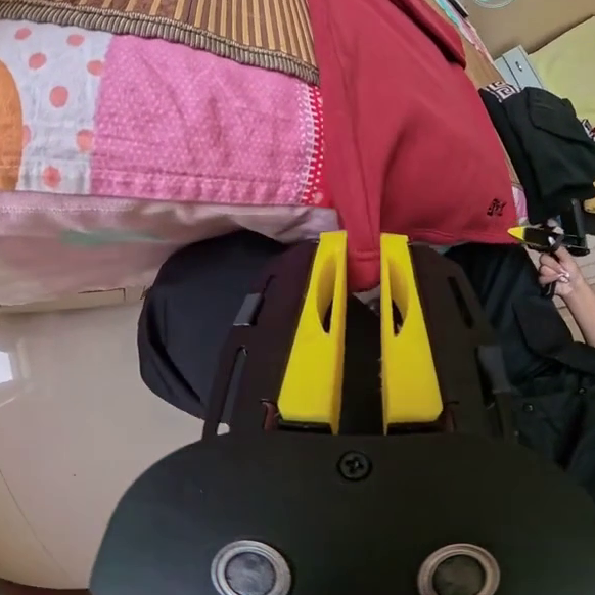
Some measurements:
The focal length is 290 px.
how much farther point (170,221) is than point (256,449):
11.3 cm.
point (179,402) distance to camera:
29.0 cm.
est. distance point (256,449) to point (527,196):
88.0 cm.
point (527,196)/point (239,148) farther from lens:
Point (527,196).
